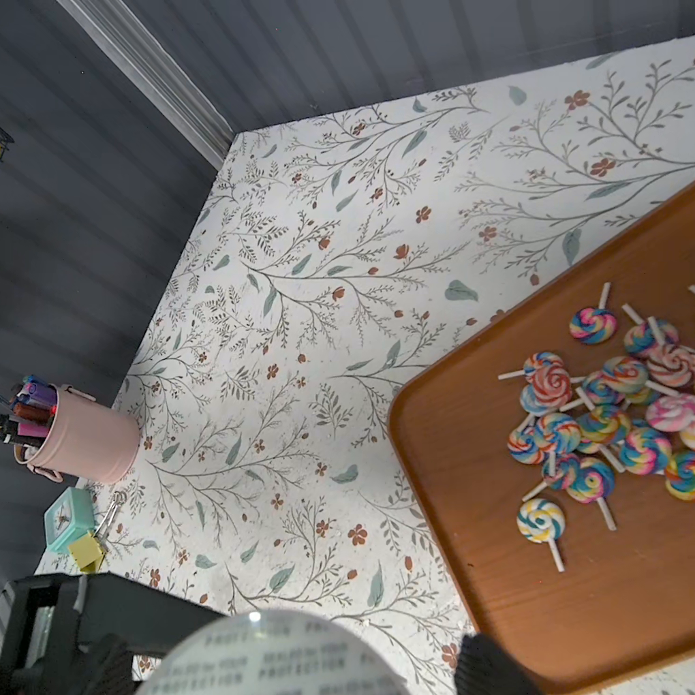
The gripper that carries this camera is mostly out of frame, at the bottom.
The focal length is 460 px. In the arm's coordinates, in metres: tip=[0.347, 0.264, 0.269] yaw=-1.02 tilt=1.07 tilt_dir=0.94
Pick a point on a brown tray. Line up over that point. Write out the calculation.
Brown tray: at (621, 625)
Spot straight below the gripper: (302, 662)
Offset right in the picture ~ 0.048 m
Offset up in the picture ~ 0.019 m
Picture right, in the arm's axes = (cos(yaw), sin(yaw)) = (cos(-1.02), sin(-1.02)) = (0.523, -0.852)
Picture up, in the arm's axes = (-sin(yaw), cos(yaw)) = (0.852, 0.523)
Move = offset right * picture right + offset up * picture up = 0.048 * (0.523, -0.852) + 0.019 * (0.852, 0.523) = (0.041, -0.031) m
Goal = tip + move = (0.347, 0.264) + (0.041, -0.031) = (0.388, 0.233) m
Length of the move = sqrt(0.041**2 + (-0.031)**2) = 0.051 m
Lined up before moving (within 0.02 m)? 0.051 >= 0.02, so no
